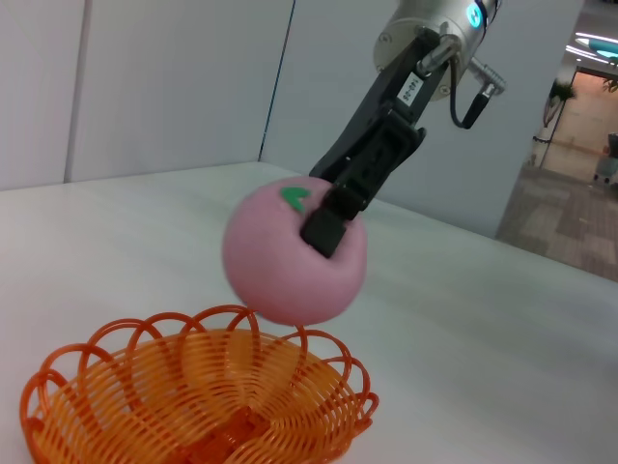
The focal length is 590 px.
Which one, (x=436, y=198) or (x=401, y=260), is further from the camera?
(x=436, y=198)

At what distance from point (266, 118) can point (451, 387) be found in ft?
1.829

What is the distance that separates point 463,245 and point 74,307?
1.543 feet

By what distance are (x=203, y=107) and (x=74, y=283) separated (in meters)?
0.369

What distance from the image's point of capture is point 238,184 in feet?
2.360

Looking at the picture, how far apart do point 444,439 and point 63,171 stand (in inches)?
16.63

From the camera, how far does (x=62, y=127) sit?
21.32 inches

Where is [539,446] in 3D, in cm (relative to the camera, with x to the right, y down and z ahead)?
(13.3, 11.9, 33.5)

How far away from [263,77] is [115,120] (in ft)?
0.857

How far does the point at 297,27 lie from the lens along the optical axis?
2.653 ft

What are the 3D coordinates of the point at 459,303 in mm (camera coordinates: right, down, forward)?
(136, 60, 515)

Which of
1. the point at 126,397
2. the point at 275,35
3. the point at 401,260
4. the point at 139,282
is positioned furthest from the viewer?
the point at 275,35

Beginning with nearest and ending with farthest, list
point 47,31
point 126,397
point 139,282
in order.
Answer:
point 126,397
point 139,282
point 47,31

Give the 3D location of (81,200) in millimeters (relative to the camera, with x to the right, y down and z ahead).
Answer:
(-201, -31, 538)

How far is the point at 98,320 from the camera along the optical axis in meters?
0.353

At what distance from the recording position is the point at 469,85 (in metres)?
0.741

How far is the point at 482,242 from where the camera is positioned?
0.729 metres

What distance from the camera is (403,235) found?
677 millimetres

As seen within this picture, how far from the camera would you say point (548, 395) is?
0.394m

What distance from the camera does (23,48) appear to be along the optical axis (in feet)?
1.576

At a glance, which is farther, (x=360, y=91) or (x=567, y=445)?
(x=360, y=91)

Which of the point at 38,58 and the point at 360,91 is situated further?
the point at 360,91

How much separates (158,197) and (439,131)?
14.88 inches
